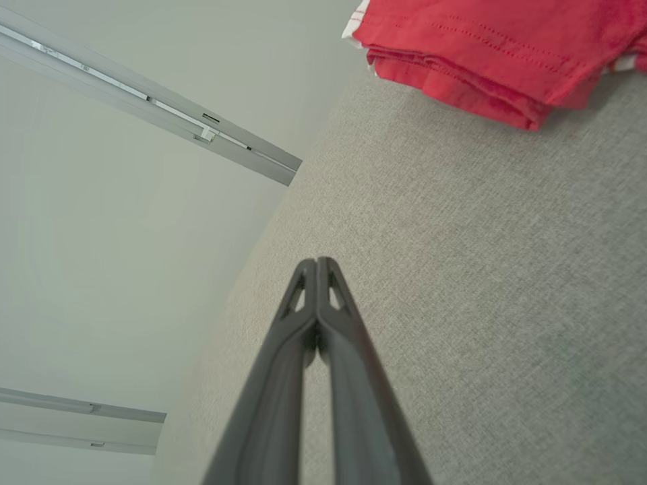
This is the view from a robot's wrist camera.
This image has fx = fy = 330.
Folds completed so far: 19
**What depth would a depth sensor at the camera report for the garment @ (521, 47)?**
About 14.8 centimeters.

**Please estimate how far the garment @ (521, 47) lies from the surface at (470, 147).**
About 6.9 centimeters.

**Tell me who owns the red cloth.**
I can't tell who owns the red cloth from the photo.

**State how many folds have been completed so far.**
19 folds have been completed so far.

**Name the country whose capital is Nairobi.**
Nairobi is the capital of Kenya.

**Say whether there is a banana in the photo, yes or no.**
No, there is no banana in the photo.

**How far away does the surface at (371, 302) sit from the point where this was shot?**
About 23.1 centimeters.

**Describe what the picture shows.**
A closed gray gripper points over a gray fabric-like surface, with folded red cloth at the upper right and pale panels with metal rails on the left.

